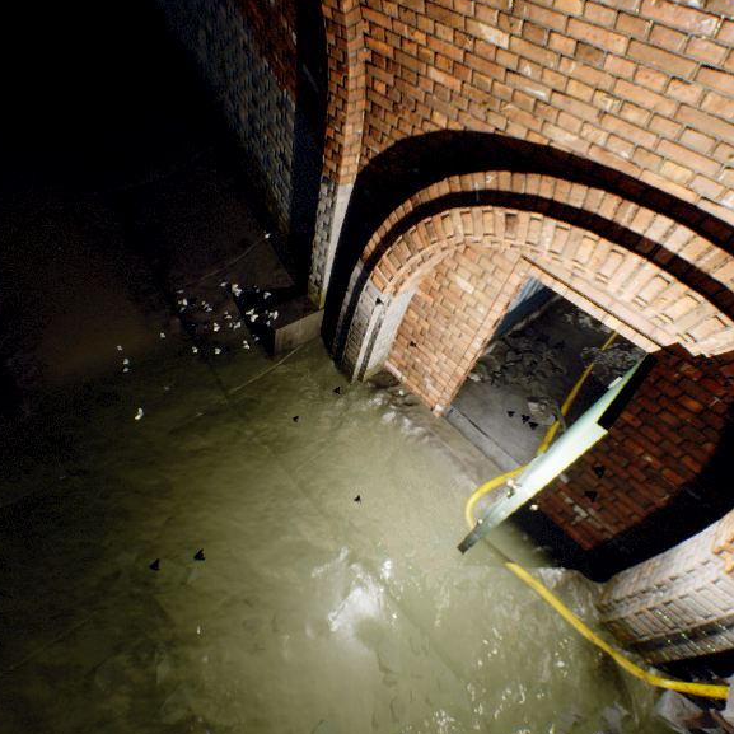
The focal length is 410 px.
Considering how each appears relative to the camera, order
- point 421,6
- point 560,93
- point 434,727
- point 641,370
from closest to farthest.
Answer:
point 560,93 → point 421,6 → point 641,370 → point 434,727

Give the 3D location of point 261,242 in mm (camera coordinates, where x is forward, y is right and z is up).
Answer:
(5259, -1377, 1630)

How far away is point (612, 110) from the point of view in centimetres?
203

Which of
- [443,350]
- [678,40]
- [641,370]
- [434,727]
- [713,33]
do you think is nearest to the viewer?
[713,33]

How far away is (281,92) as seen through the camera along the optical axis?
13.5 feet

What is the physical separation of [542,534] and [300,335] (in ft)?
11.1

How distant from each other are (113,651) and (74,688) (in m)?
0.27

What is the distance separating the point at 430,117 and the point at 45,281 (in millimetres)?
4198

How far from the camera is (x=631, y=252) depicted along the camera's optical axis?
7.43 feet

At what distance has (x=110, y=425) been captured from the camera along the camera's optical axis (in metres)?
4.21

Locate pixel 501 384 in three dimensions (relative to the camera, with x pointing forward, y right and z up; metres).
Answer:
(5.41, 1.79, -0.23)

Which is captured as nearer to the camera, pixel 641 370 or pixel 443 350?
pixel 641 370

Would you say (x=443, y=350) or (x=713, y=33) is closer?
(x=713, y=33)

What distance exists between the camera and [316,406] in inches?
191

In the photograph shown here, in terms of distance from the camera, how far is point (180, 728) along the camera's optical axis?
9.60 ft

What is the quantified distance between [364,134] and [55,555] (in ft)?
14.5

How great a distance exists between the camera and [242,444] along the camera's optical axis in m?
4.55

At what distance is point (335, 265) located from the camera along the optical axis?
458 centimetres

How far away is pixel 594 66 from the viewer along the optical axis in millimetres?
1935

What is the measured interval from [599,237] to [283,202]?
3733 millimetres

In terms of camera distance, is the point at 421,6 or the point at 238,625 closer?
the point at 421,6

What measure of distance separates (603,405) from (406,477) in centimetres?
231

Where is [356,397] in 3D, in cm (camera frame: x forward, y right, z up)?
(487, -12, -36)
